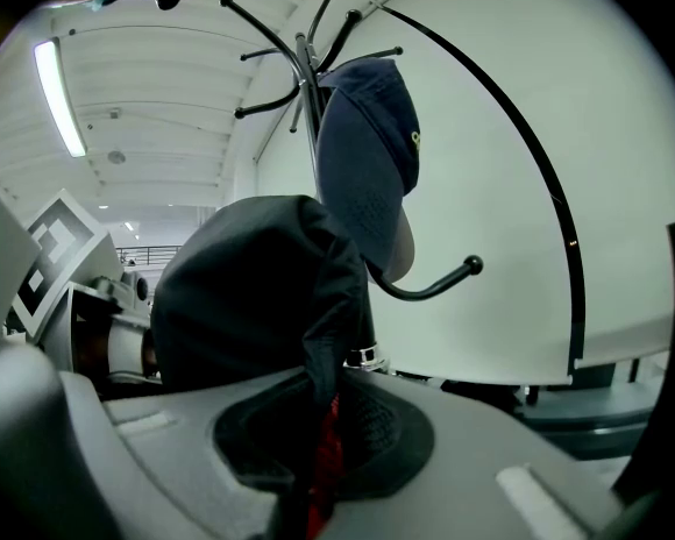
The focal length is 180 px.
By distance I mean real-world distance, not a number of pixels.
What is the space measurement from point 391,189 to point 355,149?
0.04 m

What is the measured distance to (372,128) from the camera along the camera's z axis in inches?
4.09

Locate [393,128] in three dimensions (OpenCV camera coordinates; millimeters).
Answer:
(41, -101, 105)

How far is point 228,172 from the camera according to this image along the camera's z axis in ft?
6.10

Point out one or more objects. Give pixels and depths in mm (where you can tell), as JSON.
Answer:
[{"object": "navy cap", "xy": [368, 157], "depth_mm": 106}, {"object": "garment", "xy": [263, 296]}]

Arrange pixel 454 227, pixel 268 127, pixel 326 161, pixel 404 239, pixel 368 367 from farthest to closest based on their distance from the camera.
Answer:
pixel 268 127 > pixel 454 227 > pixel 404 239 > pixel 368 367 > pixel 326 161

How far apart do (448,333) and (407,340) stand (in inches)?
5.02

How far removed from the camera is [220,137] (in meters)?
1.50

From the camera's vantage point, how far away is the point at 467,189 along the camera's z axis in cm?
37.0

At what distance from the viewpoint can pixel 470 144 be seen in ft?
1.13

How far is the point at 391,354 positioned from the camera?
1.761 ft

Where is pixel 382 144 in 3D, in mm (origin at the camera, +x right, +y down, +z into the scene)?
(32, -88, 108)

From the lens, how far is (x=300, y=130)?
97.3 cm

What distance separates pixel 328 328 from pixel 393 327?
1.646 feet

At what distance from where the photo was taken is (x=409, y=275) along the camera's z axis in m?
0.50

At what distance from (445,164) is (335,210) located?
48.1 cm

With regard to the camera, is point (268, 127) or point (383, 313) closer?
point (383, 313)

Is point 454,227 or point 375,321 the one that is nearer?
point 454,227
